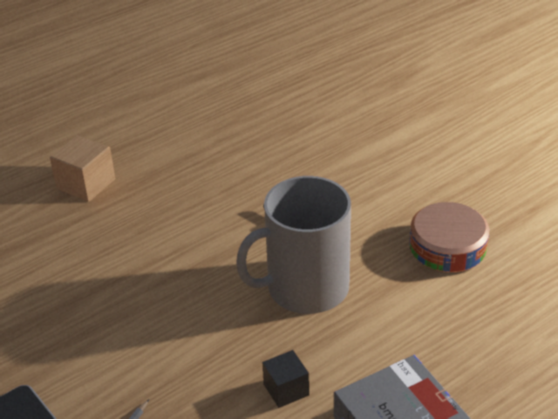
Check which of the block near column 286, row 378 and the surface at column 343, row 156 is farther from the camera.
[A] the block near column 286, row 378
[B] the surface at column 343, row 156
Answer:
B
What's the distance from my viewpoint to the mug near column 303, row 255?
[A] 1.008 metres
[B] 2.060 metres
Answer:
A
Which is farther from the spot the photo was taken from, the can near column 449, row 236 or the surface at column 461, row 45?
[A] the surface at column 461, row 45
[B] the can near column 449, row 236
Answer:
A
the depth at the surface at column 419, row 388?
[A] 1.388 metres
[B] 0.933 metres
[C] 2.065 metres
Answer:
B
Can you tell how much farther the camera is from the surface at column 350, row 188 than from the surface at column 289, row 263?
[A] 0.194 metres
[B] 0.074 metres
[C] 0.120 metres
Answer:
A
